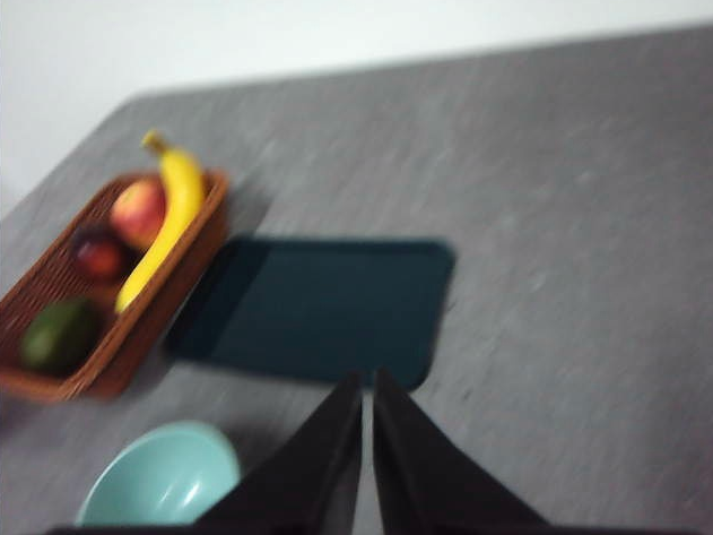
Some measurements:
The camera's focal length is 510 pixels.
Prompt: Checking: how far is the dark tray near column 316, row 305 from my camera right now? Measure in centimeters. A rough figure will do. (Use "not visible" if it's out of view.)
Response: 48

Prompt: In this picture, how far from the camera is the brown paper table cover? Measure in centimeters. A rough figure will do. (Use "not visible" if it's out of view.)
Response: not visible

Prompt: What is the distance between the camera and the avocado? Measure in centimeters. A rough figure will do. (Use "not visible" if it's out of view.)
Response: 49

